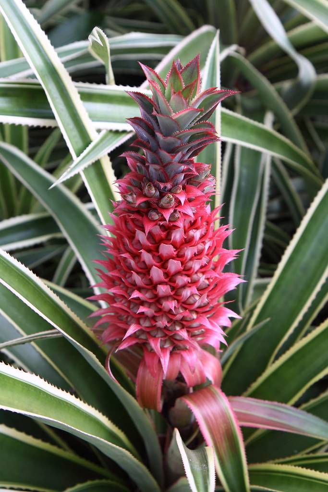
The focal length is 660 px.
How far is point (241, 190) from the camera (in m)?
0.683
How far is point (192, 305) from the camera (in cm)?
46.9
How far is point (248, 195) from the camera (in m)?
0.678
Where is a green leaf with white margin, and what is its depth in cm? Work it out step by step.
Position in the image: (216, 116)
Opposite edges: (214, 205), (217, 32)
Apparent span = √((217 - 214)² + (205 - 32)²) = 173 px
Real span ≈ 15.0 cm
Depth = focal length · real span / apparent span = 660 · 15.0 / 173 = 57.2 cm
